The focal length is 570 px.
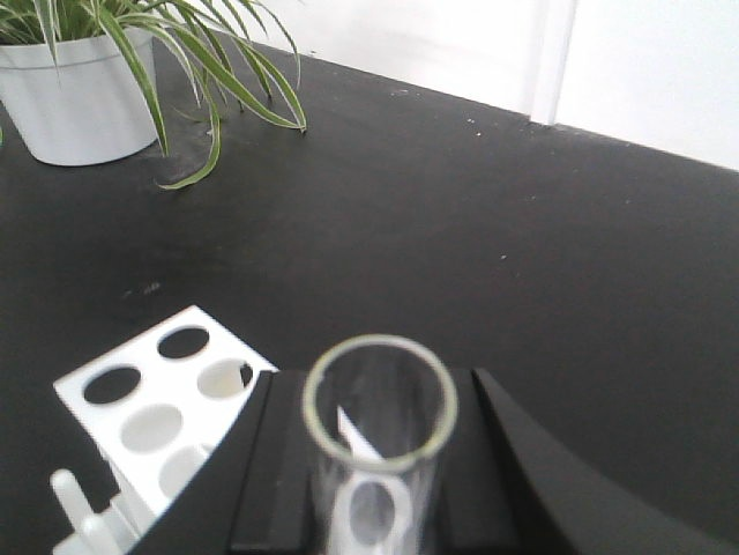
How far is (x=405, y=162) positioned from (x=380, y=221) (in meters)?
0.118

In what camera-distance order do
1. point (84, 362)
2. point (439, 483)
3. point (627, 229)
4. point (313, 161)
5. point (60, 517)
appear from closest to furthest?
point (439, 483)
point (60, 517)
point (84, 362)
point (627, 229)
point (313, 161)

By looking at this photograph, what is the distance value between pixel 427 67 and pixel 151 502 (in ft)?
2.244

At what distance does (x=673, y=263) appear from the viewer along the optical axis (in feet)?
1.527

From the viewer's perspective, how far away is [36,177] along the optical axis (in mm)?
599

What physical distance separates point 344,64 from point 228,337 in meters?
0.690

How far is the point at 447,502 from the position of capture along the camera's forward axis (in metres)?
0.081

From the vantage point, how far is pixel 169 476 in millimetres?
216

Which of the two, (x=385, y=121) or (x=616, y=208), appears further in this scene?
(x=385, y=121)

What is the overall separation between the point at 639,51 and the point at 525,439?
613 millimetres

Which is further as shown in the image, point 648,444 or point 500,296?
point 500,296

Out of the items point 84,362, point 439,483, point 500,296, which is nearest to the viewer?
point 439,483

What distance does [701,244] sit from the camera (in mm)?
485

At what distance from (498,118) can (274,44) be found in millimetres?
454

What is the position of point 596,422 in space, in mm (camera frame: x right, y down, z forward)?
(135, 98, 344)

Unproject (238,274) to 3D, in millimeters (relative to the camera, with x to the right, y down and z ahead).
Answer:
(-107, 13, 463)

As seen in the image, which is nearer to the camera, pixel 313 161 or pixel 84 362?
pixel 84 362

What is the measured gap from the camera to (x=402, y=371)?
0.317ft

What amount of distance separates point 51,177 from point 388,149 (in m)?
0.358

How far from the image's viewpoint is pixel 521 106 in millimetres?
708

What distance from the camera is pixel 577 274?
0.456 m

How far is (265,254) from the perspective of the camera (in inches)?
19.06

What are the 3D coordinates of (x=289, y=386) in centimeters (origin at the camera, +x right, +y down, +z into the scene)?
(-1.5, 2.4, 10.5)
